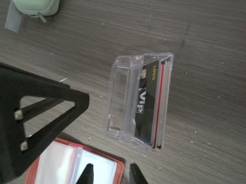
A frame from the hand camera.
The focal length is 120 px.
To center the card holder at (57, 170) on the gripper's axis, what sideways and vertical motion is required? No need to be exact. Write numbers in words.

Four inches to the left; four inches down.

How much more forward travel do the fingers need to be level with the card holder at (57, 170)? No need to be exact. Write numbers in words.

Three inches.

